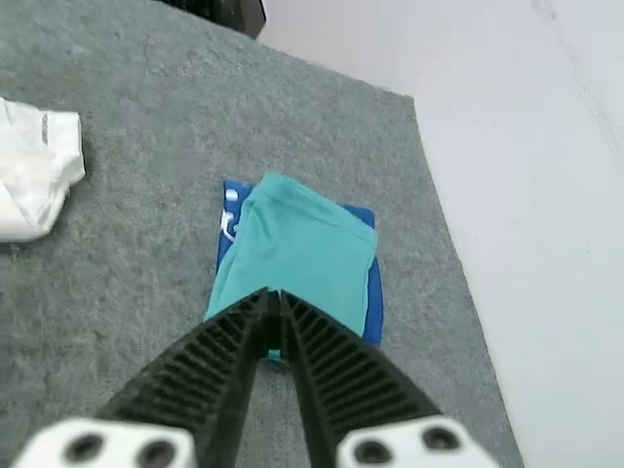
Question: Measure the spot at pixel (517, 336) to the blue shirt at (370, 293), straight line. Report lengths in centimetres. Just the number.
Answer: 21.2

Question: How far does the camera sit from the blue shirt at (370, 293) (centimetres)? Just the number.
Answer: 46.5

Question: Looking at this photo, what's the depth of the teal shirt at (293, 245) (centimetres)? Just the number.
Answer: 40.8

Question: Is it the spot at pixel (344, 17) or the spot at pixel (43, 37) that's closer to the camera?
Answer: spot at pixel (43, 37)

